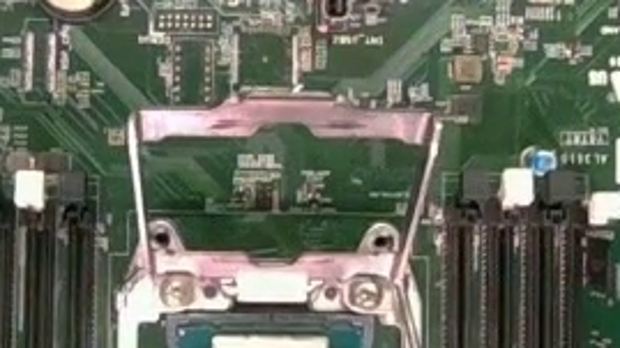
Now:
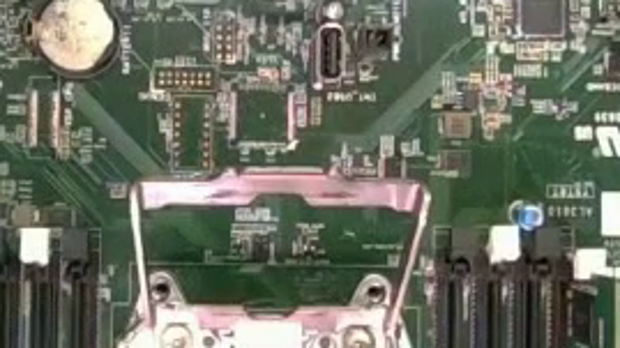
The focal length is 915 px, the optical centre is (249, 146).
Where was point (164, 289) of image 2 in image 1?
[164, 238]
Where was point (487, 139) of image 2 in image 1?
[498, 83]
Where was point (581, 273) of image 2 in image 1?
[597, 218]
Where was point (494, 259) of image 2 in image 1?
[506, 204]
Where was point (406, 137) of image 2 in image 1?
[415, 81]
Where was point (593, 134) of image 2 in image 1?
[608, 79]
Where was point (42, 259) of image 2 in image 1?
[37, 203]
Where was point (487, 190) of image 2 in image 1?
[498, 136]
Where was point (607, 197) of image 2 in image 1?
out of view
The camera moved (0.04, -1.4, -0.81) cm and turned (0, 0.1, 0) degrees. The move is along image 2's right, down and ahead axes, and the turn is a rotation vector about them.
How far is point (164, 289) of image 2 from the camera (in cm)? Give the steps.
In image 1: (164, 238)
Lens distortion: small
Corrected for the turn = (164, 238) rotated by (0, -0.1, 0) degrees = (162, 238)
Parallax in y = 238 − 289 = -51 px
Pixels from centre = 238 − 146 = 92 px
Depth = (focal length × move down − pixels from centre × move ahead) ÷ parallax = (915 × (-1.4) − 92 × (-0.81)) ÷ (-51) = (-1281 − (-74.52)) ÷ (-51) = -1206.48 ÷ (-51) = 23.7 cm
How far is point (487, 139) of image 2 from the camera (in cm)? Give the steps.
In image 1: (498, 83)
Lens distortion: small
Corrected for the turn = (498, 83) rotated by (0, -0.1, 0) degrees = (496, 83)
Parallax in y = 83 − 139 = -56 px
Pixels from centre = 83 − 146 = -63 px
Depth = (focal length × move down − pixels from centre × move ahead) ÷ parallax = (915 × (-1.4) − (-63) × (-0.81)) ÷ (-56) = (-1281 − 51.03) ÷ (-56) = -1332.03 ÷ (-56) = 23.8 cm
